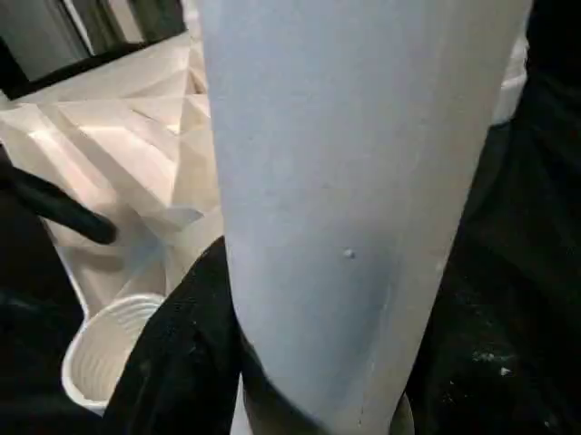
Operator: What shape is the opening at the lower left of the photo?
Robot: It is round, with ridges running around the inside.
Operator: please estimate depth for the leg @ (354, 181)
Use cm. Just the number.
Robot: 4.7
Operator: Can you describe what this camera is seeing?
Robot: A large, smooth white piece fills the middle of the view, with black gripper parts around its lower end. Behind it is a pale plastic panel with raised ribs and a round, ridged opening, set against dark surroundings.
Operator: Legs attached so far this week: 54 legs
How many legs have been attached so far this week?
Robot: So far this week, 54 legs have been attached.
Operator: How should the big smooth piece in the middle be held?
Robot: Firmly around its sides, keeping it steady.
